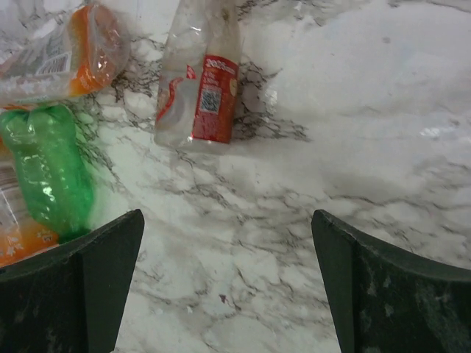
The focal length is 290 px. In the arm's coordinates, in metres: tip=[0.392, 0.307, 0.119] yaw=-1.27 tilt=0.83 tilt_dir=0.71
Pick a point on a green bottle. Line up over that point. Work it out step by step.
Green bottle: pixel (54, 179)
Going straight down, the gripper lands at: (278, 187)
Error right in the picture ≈ -0.211 m
Error up in the picture ≈ 0.005 m
Picture right, in the arm's axes = (cos(yaw), sin(yaw)) = (cos(-1.27), sin(-1.27)) = (0.296, -0.955)
Picture up, in the arm's axes = (-sin(yaw), cos(yaw)) = (0.955, 0.296)
Move = error right × picture right + error up × picture up = -0.211 × (0.296, -0.955) + 0.005 × (0.955, 0.296) = (-0.058, 0.203) m
Target = tip + move = (0.392, 0.307) + (-0.058, 0.203) = (0.334, 0.510) m
Length of the move = √((-0.058)² + 0.203²) = 0.211 m
Already lined up (within 0.02 m)? 0.211 ≥ 0.02, so no
